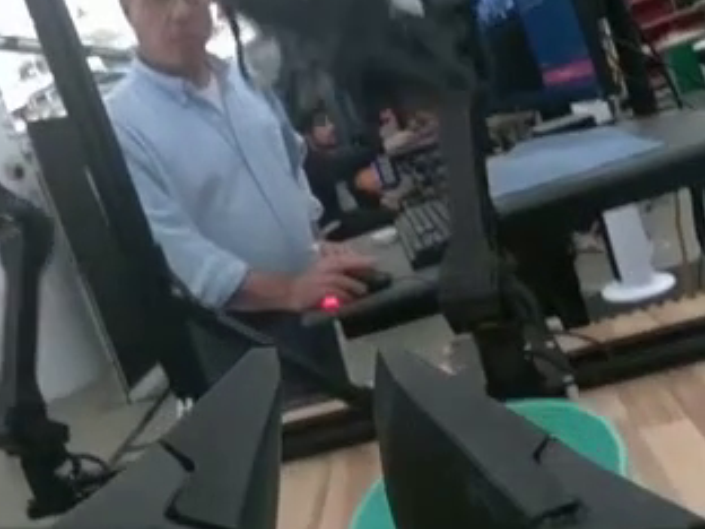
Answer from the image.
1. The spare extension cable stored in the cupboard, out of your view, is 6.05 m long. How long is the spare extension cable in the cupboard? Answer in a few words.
6.05 m
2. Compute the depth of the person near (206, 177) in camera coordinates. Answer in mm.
~1333 millimetres.
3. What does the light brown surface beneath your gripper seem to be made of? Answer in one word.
Wood
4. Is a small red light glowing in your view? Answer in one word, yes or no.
Yes
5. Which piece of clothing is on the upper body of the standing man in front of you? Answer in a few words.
A light blue shirt
